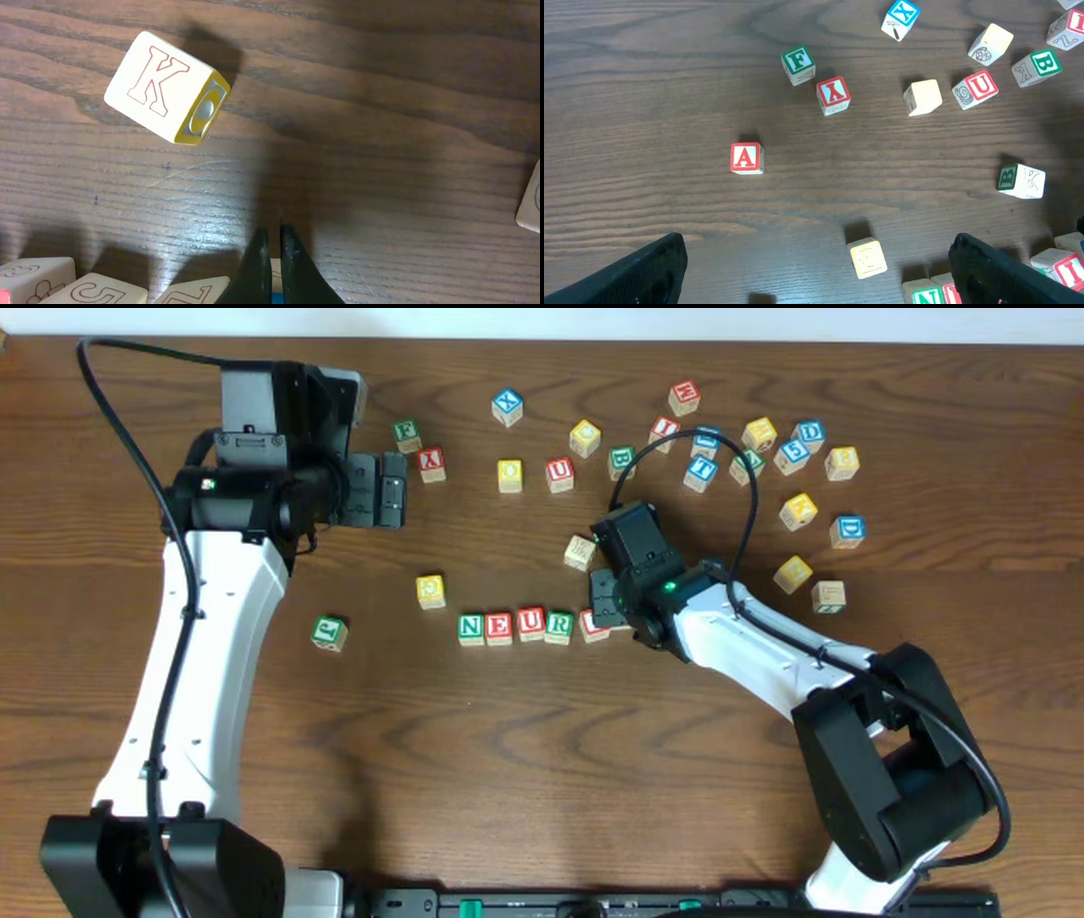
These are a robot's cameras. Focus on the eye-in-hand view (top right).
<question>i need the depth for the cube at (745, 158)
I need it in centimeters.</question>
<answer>28.7 centimeters</answer>
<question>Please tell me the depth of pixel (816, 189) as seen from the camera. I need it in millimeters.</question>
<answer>312 millimeters</answer>
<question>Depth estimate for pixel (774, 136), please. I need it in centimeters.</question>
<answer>32.3 centimeters</answer>
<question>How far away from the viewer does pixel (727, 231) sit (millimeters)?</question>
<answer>303 millimeters</answer>
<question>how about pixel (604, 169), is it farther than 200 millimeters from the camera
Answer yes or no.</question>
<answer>yes</answer>
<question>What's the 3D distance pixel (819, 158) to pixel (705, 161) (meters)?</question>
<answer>0.132 meters</answer>
